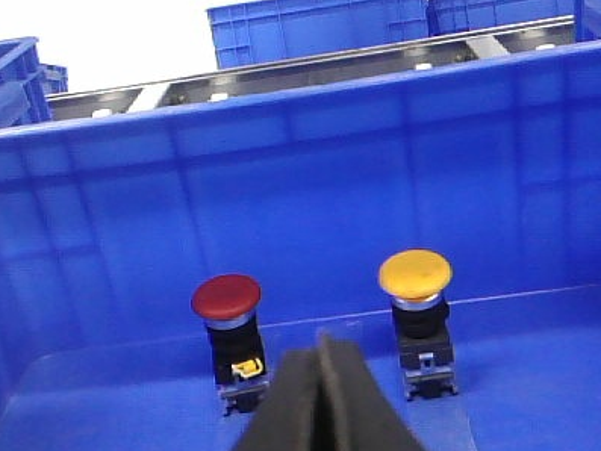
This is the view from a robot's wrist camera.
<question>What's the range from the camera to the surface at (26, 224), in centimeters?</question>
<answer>about 47.5cm</answer>
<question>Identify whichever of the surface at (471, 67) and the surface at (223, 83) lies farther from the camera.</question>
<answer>the surface at (223, 83)</answer>
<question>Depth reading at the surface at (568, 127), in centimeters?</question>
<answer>about 44.3cm</answer>
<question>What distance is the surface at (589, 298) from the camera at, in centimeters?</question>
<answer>about 47.9cm</answer>
